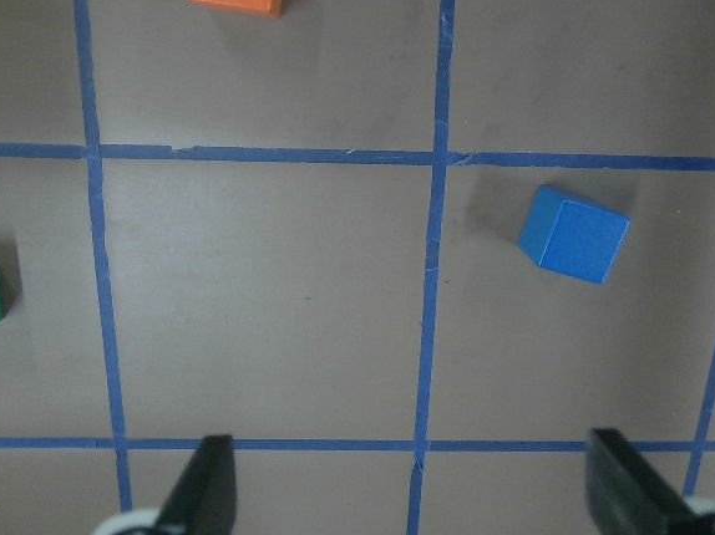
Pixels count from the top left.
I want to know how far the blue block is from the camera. 380 millimetres
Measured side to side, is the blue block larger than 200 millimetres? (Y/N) N
